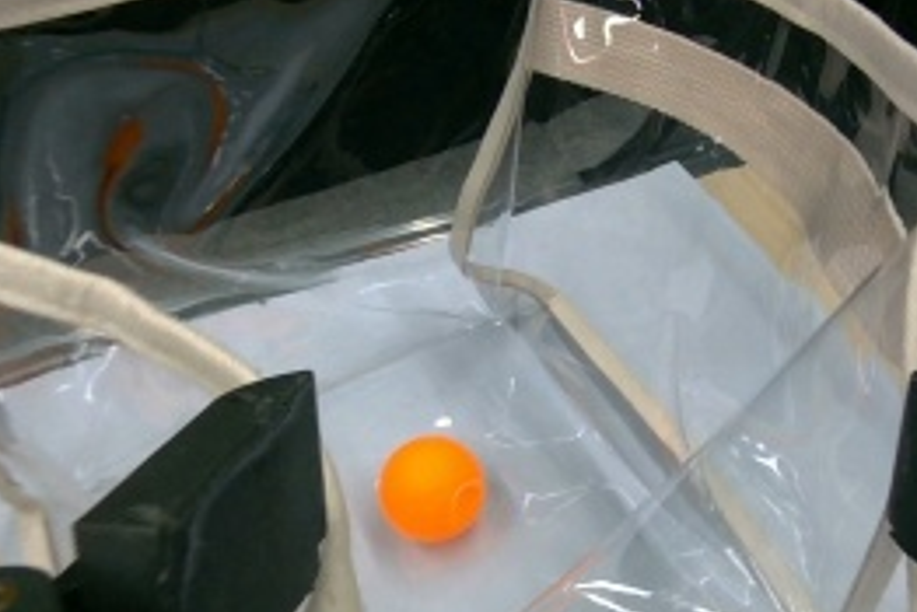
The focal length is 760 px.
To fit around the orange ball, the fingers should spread four centimetres.
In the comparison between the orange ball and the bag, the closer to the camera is the orange ball.
